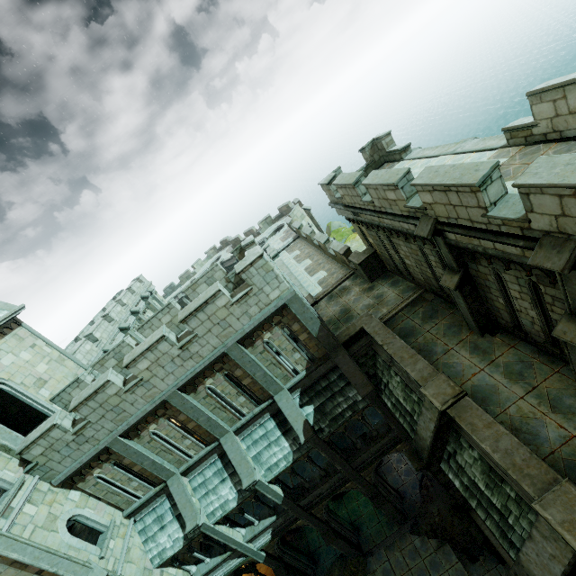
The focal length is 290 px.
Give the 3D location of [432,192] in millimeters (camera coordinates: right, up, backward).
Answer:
(3693, 2451, -7363)

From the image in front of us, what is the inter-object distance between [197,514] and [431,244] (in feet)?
48.6

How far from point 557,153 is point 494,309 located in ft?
14.8

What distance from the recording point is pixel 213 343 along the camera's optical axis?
456 inches

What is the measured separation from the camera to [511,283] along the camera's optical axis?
7.57m

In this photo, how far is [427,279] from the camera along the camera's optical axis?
12.3m

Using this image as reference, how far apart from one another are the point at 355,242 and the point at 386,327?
33.0 meters

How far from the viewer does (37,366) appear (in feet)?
49.6

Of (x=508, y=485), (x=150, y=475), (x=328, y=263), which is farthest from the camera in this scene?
(x=328, y=263)

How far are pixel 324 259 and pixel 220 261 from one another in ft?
82.2

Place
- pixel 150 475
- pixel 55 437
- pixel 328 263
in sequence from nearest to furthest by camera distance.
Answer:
pixel 55 437, pixel 150 475, pixel 328 263

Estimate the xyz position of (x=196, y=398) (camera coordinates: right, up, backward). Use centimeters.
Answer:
(-397, -479, -1251)

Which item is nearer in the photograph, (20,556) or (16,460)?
(20,556)

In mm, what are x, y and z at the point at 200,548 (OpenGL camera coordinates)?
(-4846, -14390, -15906)

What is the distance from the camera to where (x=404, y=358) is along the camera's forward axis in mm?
10406

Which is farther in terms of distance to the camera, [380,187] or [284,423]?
[284,423]

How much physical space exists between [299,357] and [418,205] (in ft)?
25.9

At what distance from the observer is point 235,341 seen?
461 inches

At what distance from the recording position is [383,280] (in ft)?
51.5

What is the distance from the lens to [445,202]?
7.21 meters

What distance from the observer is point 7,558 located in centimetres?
1009

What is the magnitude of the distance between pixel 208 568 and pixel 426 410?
45.9 feet

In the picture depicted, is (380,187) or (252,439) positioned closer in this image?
(380,187)
